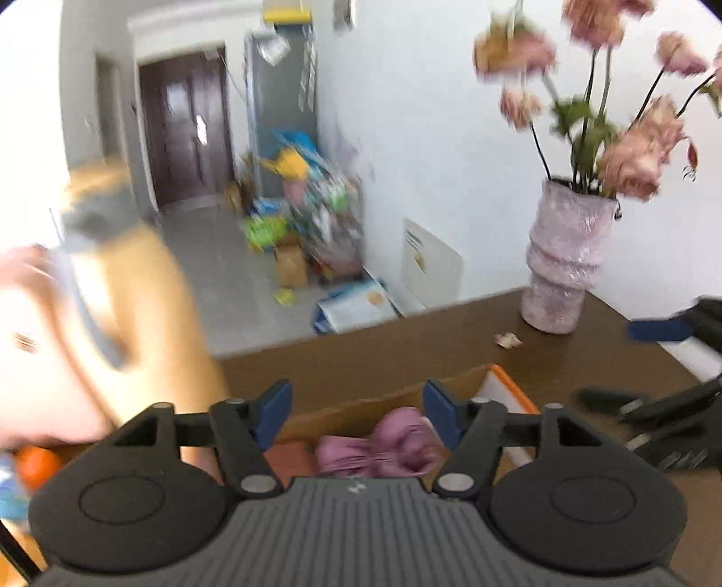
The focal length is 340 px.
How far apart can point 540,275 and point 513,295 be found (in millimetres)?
143

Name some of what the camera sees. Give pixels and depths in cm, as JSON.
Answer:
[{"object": "fallen petal", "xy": [508, 340], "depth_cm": 49.0}, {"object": "purple bow", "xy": [379, 452], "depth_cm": 30.1}]

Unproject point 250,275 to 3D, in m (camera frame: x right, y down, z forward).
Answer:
(-0.778, -0.197, 2.326)

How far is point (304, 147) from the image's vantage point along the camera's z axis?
2.166 m

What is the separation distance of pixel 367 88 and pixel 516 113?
4.738 feet

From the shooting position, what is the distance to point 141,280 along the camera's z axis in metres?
0.234

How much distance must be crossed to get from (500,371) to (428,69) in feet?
3.775

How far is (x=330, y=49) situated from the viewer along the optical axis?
1858mm

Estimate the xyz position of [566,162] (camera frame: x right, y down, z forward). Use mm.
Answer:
(465, -316, 605)

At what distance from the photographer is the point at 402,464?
29.5 cm

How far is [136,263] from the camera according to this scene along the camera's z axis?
9.05 inches

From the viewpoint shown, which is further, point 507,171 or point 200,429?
point 507,171

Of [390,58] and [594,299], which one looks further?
[390,58]

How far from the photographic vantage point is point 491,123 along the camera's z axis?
0.825 m

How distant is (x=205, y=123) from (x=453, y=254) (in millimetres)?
3860

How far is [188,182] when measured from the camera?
3.798 meters

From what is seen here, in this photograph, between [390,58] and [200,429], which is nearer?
[200,429]

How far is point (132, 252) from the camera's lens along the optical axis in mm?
227
